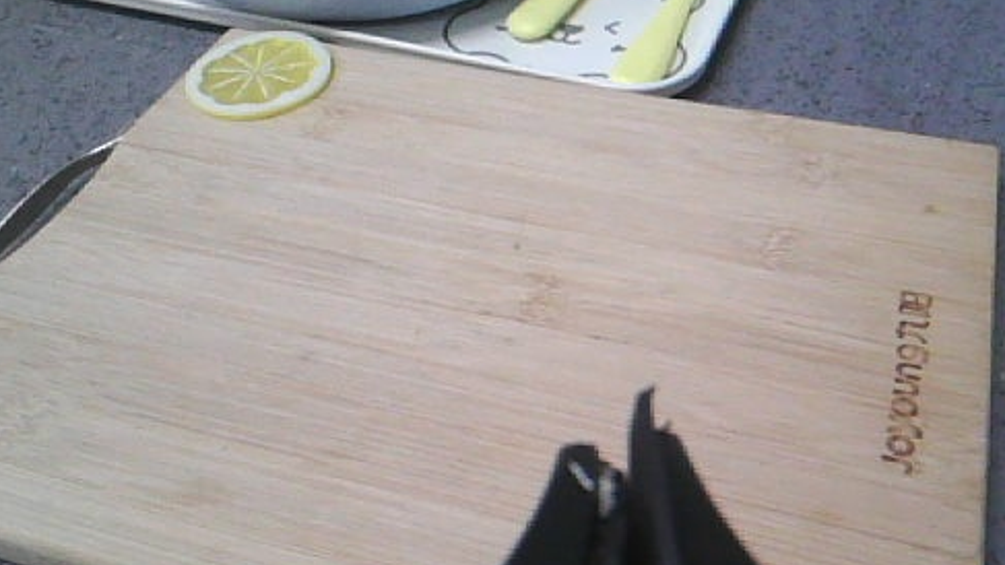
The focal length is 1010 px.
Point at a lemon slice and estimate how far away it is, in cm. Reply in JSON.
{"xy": [254, 77], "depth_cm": 42.2}
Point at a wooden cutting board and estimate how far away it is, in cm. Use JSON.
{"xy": [269, 396], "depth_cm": 30.9}
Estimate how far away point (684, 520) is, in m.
0.092
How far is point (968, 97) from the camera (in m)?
0.437
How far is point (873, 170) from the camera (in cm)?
37.7
